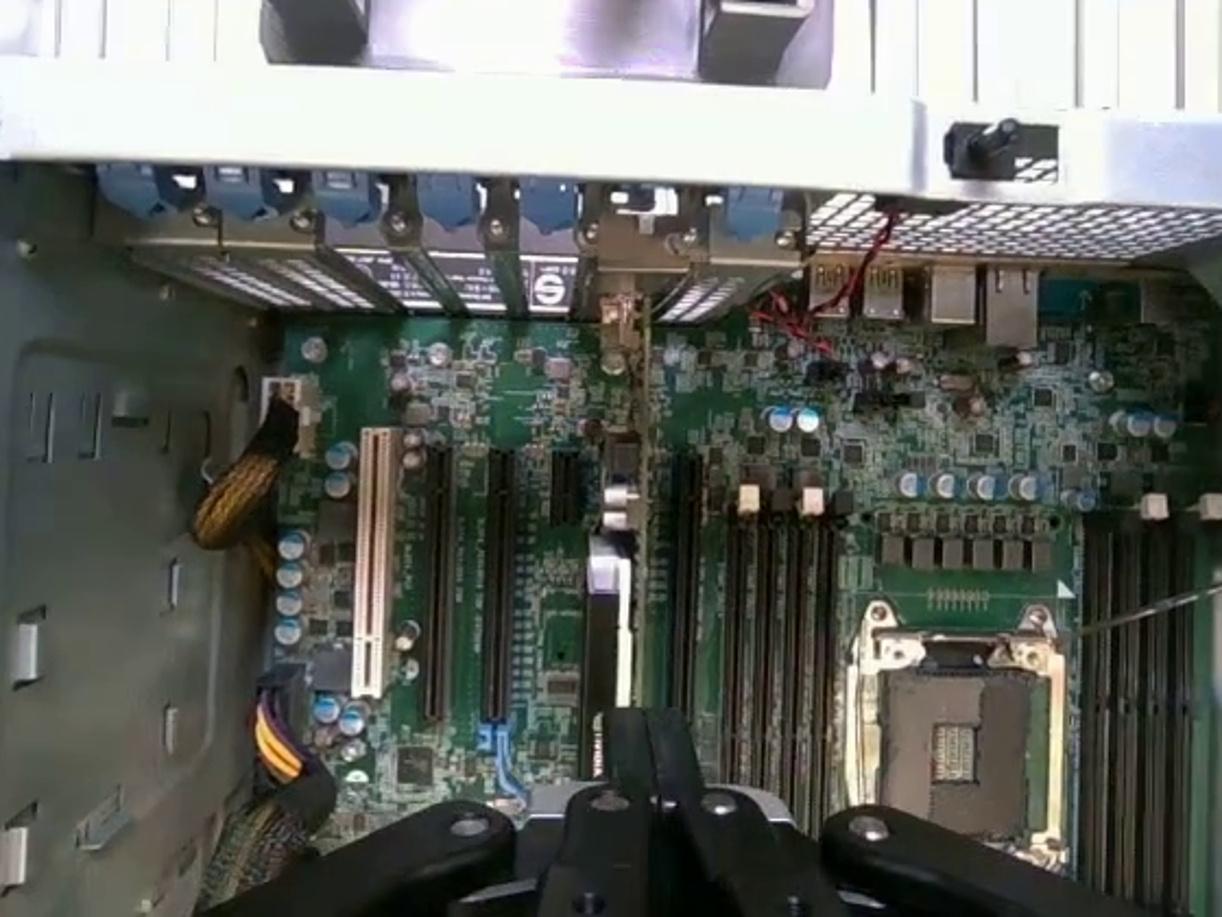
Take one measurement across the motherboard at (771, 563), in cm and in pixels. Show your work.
Actual span ~ 30.8 cm
Edges: (281, 530), (1182, 591)
Span in pixels = sqrt((1182 - 281)**2 + (591 - 530)**2) = 903 px
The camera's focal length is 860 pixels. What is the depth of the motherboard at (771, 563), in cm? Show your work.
Distance from the camera = focal length * actual span / span in pixels = 860 * 30.8 / 903 = 29.3 cm
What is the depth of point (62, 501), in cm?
17.3
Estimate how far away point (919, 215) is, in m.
0.171
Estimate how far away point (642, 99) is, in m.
0.140
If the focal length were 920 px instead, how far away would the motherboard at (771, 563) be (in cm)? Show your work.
Distance from the camera = focal length * actual span / span in pixels = 920 * 30.8 / 903 = 31.4 cm
